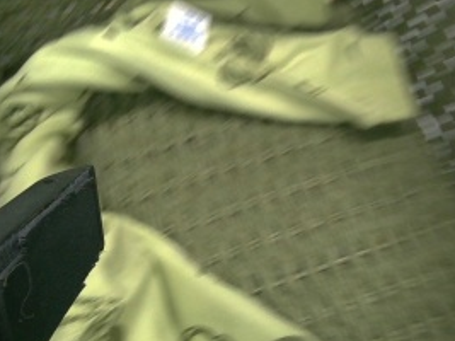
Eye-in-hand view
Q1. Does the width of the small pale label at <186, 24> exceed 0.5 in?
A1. yes

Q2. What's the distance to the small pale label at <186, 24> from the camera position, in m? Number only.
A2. 0.24

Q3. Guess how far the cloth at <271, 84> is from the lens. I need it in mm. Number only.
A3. 240

